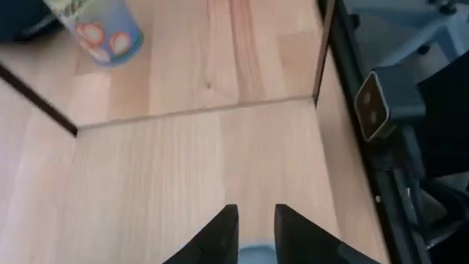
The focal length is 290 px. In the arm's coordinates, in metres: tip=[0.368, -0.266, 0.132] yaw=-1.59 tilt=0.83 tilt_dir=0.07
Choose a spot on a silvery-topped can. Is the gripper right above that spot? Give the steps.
Silvery-topped can: at (98, 21)
Spot straight below the gripper: (256, 245)
Gap right in the image ≈ -0.142 m
Gap up in the image ≈ 0.217 m
Image right, in the arm's axes = (cos(yaw), sin(yaw)) = (cos(-1.59), sin(-1.59)) = (-0.019, -1.000)
Image up, in the arm's axes = (-sin(yaw), cos(yaw)) = (1.000, -0.019)
Move = gap right * image right + gap up * image up = -0.142 * (-0.019, -1.000) + 0.217 * (1.000, -0.019) = (0.220, 0.138) m
New position = tip + move = (0.368, -0.266) + (0.220, 0.138) = (0.588, -0.128) m
Length of the move = sqrt(0.220^2 + 0.138^2) = 0.260 m
Lined up (within 0.02 m)? 0.260 >= 0.02, so no
